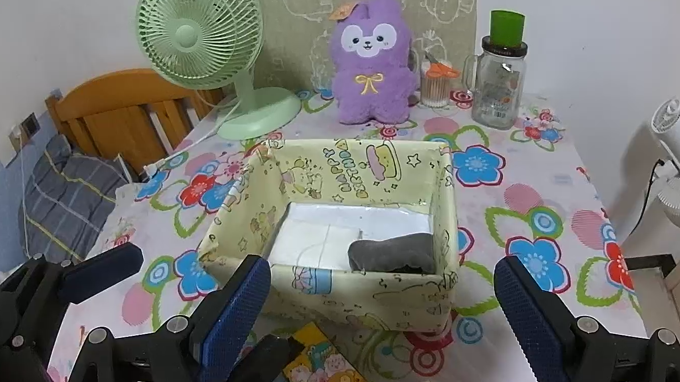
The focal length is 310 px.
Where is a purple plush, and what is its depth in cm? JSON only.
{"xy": [374, 82], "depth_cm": 47.2}
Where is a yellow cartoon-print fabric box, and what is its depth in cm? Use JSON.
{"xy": [343, 171], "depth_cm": 32.4}
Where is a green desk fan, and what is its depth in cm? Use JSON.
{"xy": [199, 20], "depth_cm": 32.8}
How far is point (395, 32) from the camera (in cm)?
47.0
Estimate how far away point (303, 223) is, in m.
0.318
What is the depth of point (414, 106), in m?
0.550
